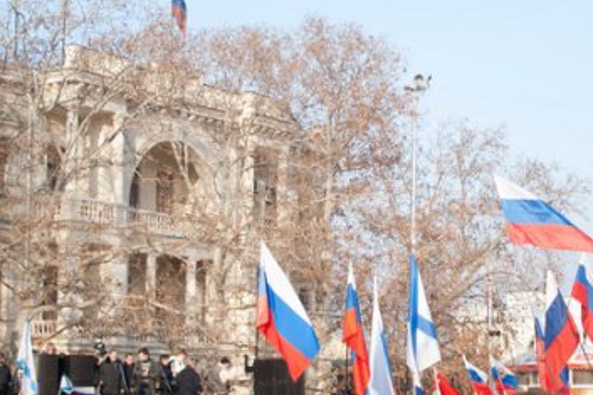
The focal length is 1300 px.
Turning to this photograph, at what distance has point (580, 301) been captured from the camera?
19359 mm

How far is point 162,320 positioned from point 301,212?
5.57 meters

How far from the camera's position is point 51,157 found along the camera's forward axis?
36852 millimetres

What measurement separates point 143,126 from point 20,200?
14.5ft

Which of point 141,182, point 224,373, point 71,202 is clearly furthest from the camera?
point 141,182

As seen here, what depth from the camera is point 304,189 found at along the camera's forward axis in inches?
1522

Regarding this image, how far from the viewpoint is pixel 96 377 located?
23232 millimetres

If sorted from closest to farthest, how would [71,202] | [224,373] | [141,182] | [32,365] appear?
[32,365] → [224,373] → [71,202] → [141,182]

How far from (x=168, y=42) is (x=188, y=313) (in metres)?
7.36

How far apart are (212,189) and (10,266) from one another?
809 centimetres

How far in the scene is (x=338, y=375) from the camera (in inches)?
1319

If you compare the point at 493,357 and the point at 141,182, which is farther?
the point at 141,182

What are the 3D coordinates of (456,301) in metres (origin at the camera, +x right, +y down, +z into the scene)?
(4.79, 3.13, 38.66)

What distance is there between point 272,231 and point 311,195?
244cm

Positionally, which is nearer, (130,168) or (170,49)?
(170,49)

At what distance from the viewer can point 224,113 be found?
3640cm

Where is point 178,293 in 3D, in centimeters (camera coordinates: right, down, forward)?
(-332, 271, 3703)

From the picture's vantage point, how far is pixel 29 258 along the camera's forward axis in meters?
31.9

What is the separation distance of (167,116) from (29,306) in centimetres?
706

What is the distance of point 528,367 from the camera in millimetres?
47811

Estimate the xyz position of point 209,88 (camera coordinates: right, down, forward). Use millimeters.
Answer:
(-2391, -3003, 35965)

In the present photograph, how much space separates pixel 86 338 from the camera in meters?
34.7

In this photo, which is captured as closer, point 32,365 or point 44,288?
point 32,365
